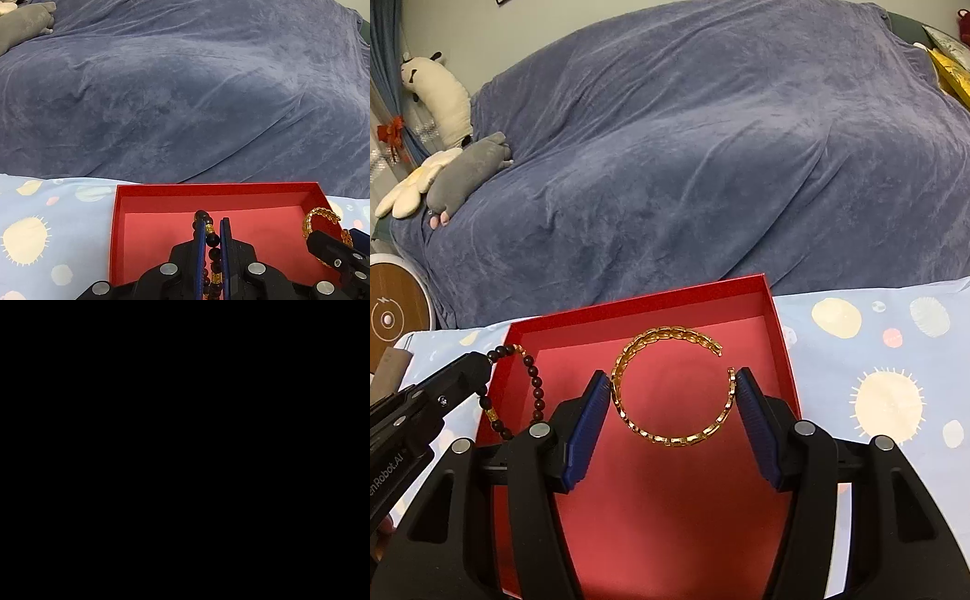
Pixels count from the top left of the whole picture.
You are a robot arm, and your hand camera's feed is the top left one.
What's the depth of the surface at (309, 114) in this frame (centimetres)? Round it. Close to 66 cm.
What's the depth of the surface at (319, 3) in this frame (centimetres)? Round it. Close to 92 cm.
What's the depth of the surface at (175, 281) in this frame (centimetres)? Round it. Close to 7 cm.
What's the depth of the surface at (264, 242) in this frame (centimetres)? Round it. Close to 23 cm.
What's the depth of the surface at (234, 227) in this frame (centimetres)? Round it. Close to 24 cm.
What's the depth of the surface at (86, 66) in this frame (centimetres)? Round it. Close to 60 cm.
